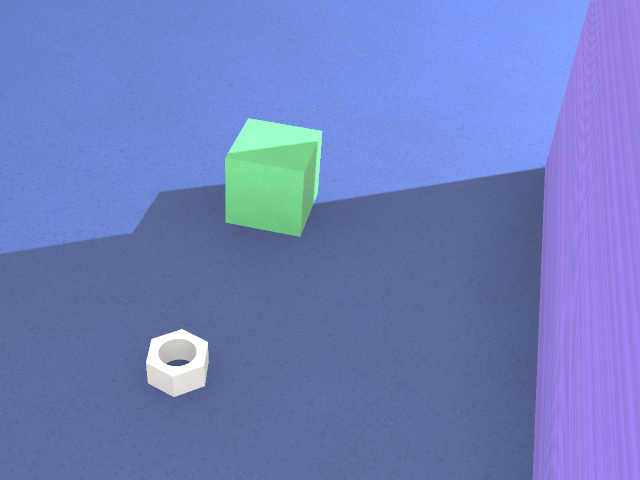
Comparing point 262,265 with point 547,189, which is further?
point 547,189

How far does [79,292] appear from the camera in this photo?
1.066 ft

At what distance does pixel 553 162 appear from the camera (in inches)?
15.03

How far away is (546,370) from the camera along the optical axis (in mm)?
285

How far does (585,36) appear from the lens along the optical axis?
0.353 m

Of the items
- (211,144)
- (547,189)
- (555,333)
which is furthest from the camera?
(211,144)

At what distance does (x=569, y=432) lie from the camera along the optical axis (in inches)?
8.86

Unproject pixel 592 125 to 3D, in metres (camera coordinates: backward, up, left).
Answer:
(-0.287, 0.038, -0.091)

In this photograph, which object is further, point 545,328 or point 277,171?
point 277,171

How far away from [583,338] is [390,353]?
0.303 feet

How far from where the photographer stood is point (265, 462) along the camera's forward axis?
10.61 inches

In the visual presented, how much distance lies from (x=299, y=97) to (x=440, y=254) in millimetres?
139

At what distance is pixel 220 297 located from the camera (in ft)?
1.075

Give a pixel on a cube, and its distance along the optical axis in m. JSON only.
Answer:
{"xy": [272, 176], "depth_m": 0.344}

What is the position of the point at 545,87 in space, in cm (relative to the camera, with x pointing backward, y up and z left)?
(-47.8, 8.5, -12.5)

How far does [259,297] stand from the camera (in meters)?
0.329

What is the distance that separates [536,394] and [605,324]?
0.098m

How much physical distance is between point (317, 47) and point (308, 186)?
16.8 cm
